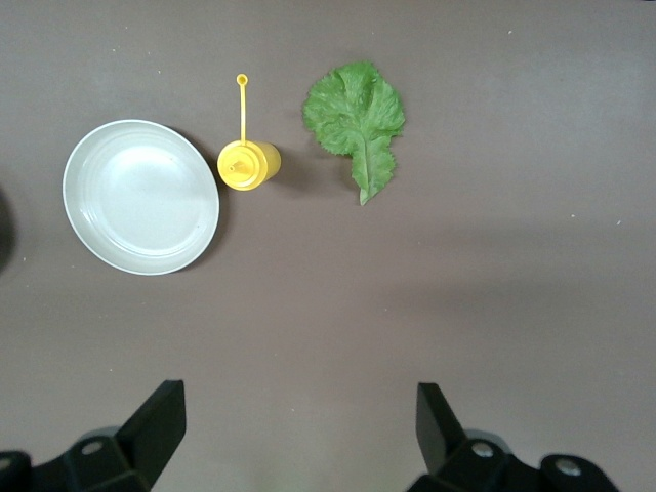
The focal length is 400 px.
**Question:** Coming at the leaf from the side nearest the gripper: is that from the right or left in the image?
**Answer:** left

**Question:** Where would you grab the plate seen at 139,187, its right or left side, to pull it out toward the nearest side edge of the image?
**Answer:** left

